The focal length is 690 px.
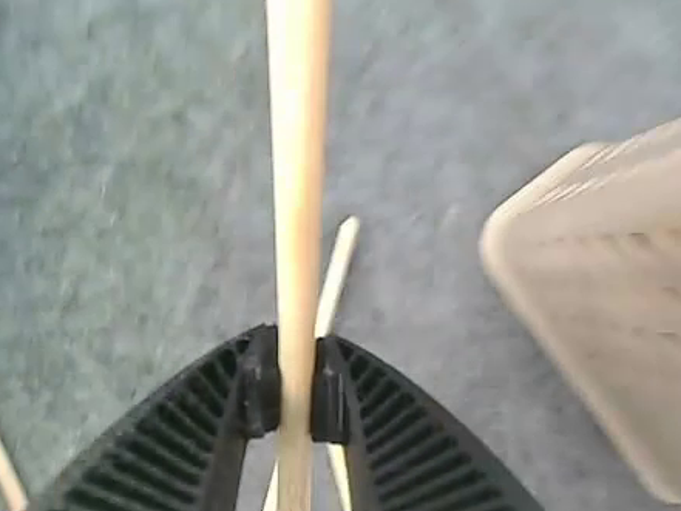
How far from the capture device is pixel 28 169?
0.885ft

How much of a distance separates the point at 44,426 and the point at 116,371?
3.3 centimetres

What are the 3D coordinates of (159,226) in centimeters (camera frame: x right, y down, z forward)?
(-7.1, -1.2, 27.5)

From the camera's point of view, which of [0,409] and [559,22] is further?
[559,22]

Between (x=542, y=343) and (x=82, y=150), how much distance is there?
0.661 ft

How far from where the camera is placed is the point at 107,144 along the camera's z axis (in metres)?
0.275

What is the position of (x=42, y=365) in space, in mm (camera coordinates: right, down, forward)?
(-112, 41, 267)

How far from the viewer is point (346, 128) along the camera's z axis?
28.9 cm

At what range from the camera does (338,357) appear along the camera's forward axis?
0.128 metres

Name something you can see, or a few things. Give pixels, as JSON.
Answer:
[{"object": "long pale wooden chopstick", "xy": [301, 99]}]

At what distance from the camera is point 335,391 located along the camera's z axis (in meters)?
0.123

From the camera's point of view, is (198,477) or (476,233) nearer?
(198,477)

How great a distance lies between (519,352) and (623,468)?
0.214ft

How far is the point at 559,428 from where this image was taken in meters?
0.290

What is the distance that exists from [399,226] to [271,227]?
53 mm

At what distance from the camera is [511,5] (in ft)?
0.995

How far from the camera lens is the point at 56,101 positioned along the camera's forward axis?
274 mm
